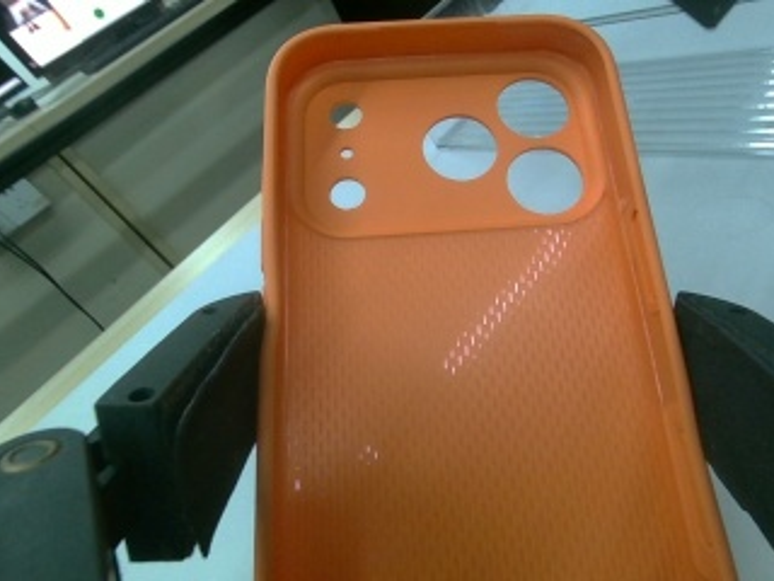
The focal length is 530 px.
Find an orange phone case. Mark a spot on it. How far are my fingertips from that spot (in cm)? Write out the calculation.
Where the fingertips would meet: pixel (464, 321), depth ≈ 11.2 cm
Orange phone case: pixel (472, 364), depth ≈ 8.8 cm
Forward = object depth − fingertip depth = 8.8 − 11.2 = -2.4 cm
Right of the fingertips ≈ -0.1 cm
Down from the fingertips ≈ 0.6 cm
Distance = √(forward² + right² + down²) = √((-2.4)² + (-0.1)² + 0.6²) = 2.5 cm
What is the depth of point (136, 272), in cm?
137.7
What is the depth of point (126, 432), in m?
0.061
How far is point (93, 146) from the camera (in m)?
1.256
